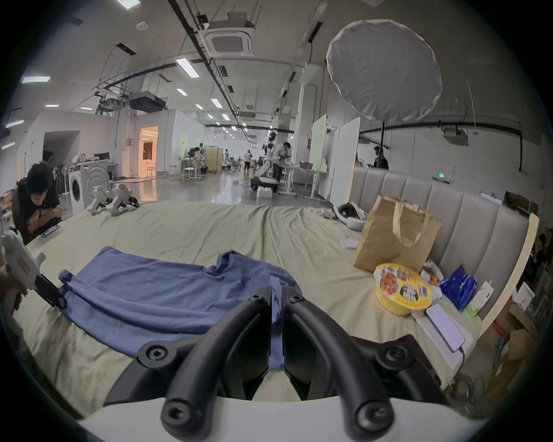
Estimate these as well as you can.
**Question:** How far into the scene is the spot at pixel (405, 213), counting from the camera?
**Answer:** Around 34cm.

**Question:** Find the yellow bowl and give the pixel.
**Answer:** (401, 291)

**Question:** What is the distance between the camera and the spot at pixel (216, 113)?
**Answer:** Depth: 616cm.

